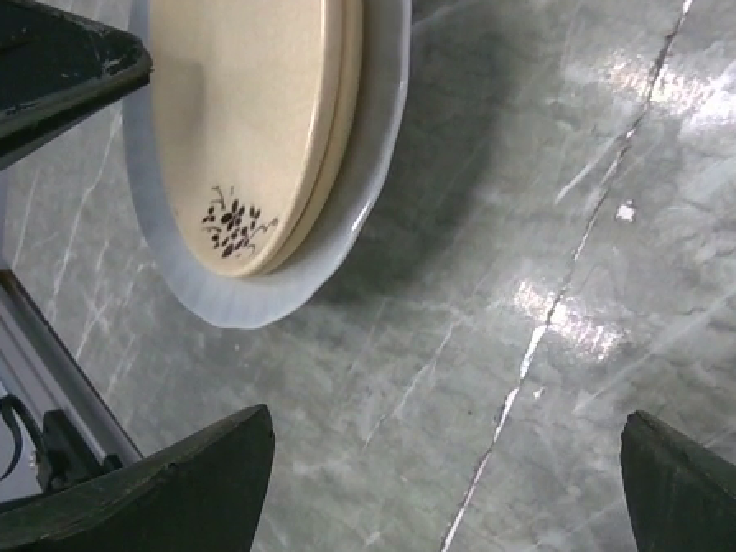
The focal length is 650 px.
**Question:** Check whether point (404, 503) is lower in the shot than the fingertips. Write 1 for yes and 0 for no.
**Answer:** 1

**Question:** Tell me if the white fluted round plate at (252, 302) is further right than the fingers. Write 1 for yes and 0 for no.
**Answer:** 0

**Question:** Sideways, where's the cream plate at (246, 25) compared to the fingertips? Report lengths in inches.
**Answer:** left: 2.9 in

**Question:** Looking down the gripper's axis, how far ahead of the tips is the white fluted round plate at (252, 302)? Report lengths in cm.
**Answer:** approximately 8.1 cm

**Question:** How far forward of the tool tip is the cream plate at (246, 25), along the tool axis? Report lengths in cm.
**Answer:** approximately 15.0 cm

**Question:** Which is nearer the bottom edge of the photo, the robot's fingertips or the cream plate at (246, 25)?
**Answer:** the robot's fingertips

